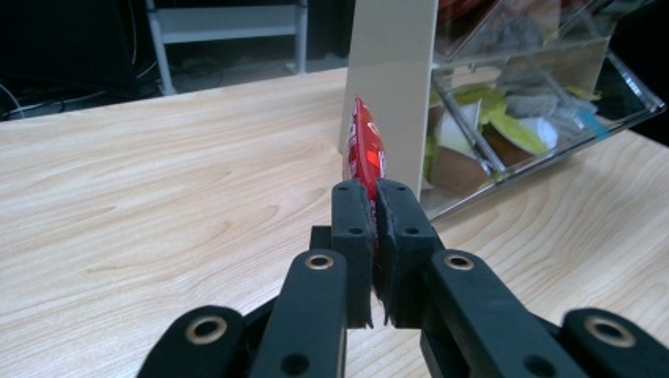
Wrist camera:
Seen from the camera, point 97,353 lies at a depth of 193 mm.
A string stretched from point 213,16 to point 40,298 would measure 1738 mm.
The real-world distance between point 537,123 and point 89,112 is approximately 449 mm.
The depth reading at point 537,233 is 304 mm.
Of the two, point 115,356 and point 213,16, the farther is point 213,16.
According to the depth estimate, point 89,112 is 372 mm from the camera.
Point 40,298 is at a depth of 213 mm.
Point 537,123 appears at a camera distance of 288 mm.
